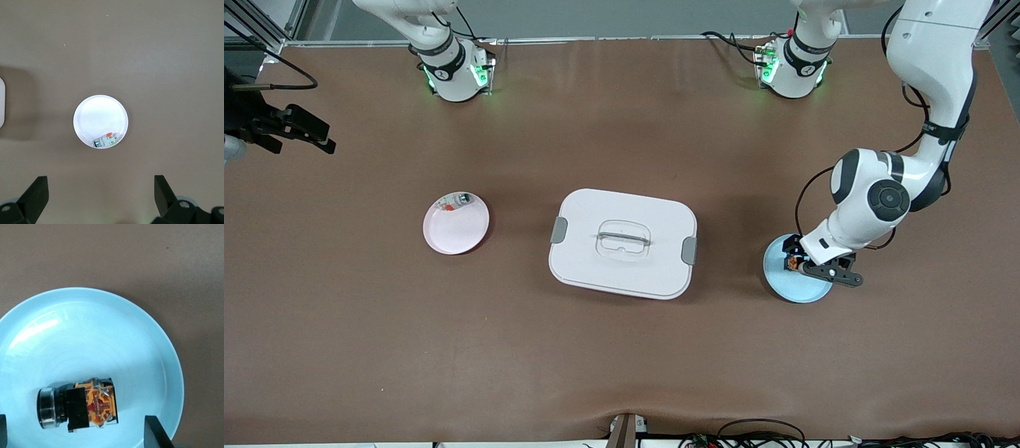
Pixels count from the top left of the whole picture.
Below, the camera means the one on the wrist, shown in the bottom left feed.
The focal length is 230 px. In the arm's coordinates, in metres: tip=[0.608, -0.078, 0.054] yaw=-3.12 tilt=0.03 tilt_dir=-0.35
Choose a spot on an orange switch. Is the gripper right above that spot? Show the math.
Orange switch: pixel (79, 407)
Spot straight below the gripper: (78, 412)
Error right in the picture: about 0.000 m
Error up in the picture: about 0.004 m
Picture right, in the arm's axes = (cos(yaw), sin(yaw)) = (cos(-3.12), sin(-3.12)) = (-1.000, -0.022)
Picture up, in the arm's axes = (-sin(yaw), cos(yaw)) = (0.022, -1.000)
Move = error right * picture right + error up * picture up = 0.000 * (-1.000, -0.022) + 0.004 * (0.022, -1.000) = (0.000, -0.004) m
Target = tip + move = (0.608, -0.078) + (0.000, -0.004) = (0.608, -0.082) m
Distance to move = sqrt(0.000^2 + (-0.004)^2) = 0.004 m
Lined up (within 0.02 m)? 0.004 < 0.02, so yes
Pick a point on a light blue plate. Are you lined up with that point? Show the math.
Light blue plate: pixel (76, 332)
Spot straight below the gripper: (78, 412)
Error right in the picture: about -0.003 m
Error up in the picture: about 0.066 m
Picture right, in the arm's axes = (cos(yaw), sin(yaw)) = (cos(-3.12), sin(-3.12)) = (-1.000, -0.022)
Picture up, in the arm's axes = (-sin(yaw), cos(yaw)) = (0.022, -1.000)
Move = error right * picture right + error up * picture up = -0.003 * (-1.000, -0.022) + 0.066 * (0.022, -1.000) = (0.004, -0.066) m
Target = tip + move = (0.608, -0.078) + (0.004, -0.066) = (0.612, -0.144) m
Distance to move = sqrt(0.004^2 + (-0.066)^2) = 0.066 m
Lined up (within 0.02 m)? 0.066 >= 0.02, so no
